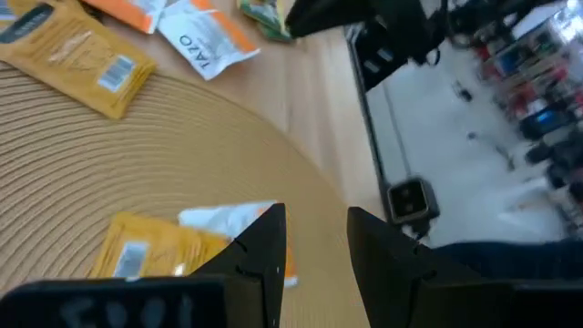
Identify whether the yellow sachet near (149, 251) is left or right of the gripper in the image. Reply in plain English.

Measured against the claw, the yellow sachet near (149, 251) lies left.

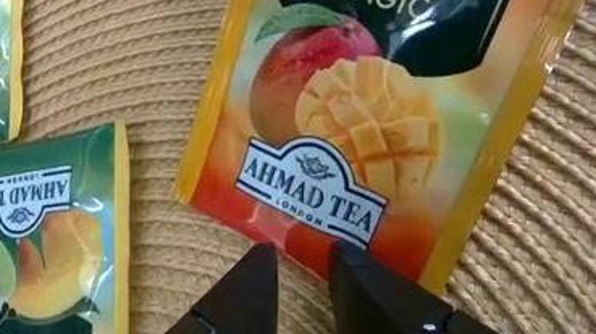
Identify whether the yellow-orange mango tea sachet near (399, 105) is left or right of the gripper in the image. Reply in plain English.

Measured against the claw, the yellow-orange mango tea sachet near (399, 105) lies right.

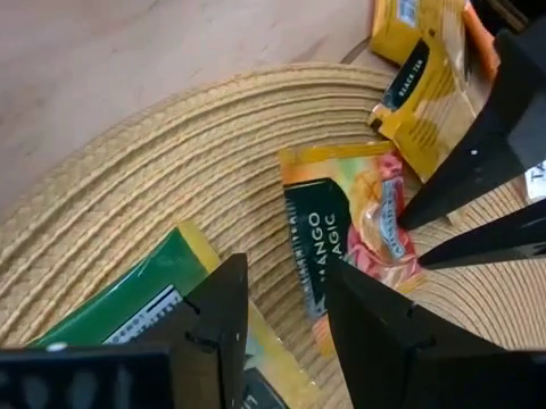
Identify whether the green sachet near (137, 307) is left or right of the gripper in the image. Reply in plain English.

Measured against the claw, the green sachet near (137, 307) lies left.

